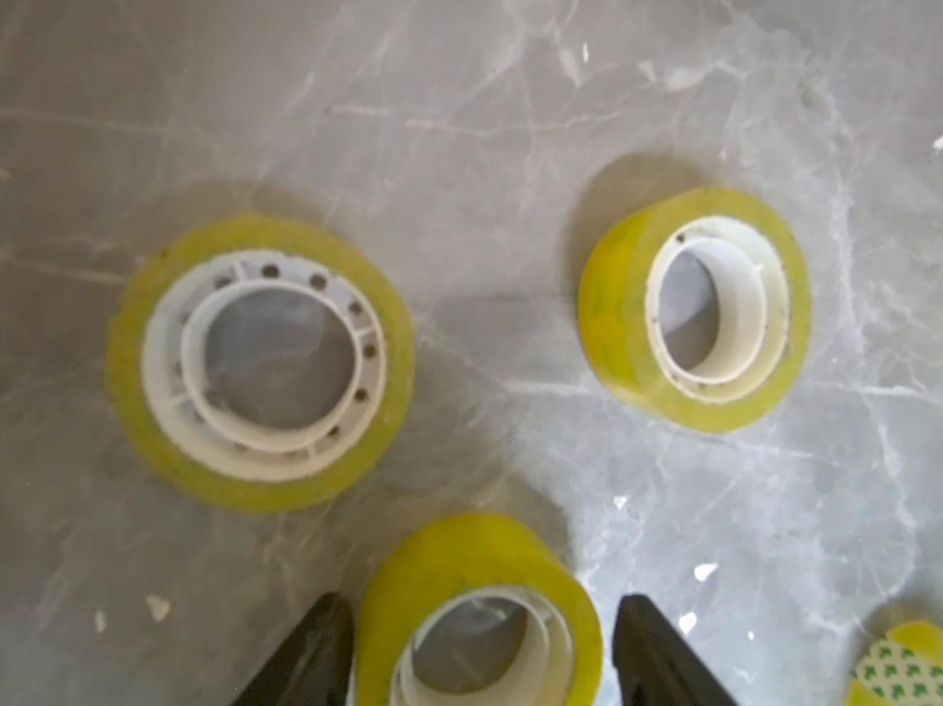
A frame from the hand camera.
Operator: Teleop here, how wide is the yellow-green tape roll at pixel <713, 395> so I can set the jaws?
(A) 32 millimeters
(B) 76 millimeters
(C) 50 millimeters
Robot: C
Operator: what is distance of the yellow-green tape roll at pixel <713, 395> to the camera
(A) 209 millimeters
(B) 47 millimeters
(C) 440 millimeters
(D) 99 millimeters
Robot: D
